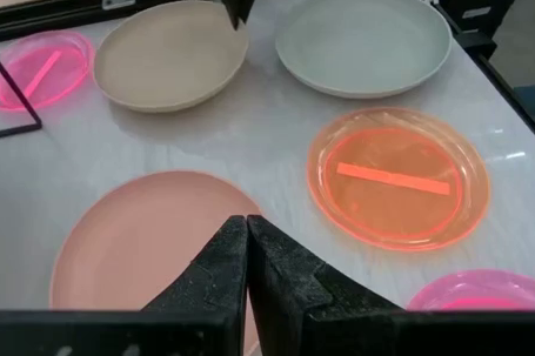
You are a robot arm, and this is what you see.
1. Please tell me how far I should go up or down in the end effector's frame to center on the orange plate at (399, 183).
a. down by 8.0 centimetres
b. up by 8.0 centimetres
a.
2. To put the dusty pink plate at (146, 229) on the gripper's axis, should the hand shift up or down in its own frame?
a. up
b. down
b.
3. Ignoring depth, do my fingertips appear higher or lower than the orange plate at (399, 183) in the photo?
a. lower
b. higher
a.
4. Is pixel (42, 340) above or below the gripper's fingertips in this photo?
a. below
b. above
a.
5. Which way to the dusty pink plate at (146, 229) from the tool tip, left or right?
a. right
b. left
b.
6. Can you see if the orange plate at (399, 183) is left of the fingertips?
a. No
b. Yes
a.
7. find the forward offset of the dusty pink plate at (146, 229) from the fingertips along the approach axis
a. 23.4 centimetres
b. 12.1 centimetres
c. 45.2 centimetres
a.
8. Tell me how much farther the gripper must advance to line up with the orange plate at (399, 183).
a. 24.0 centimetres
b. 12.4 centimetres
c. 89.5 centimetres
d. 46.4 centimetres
a.
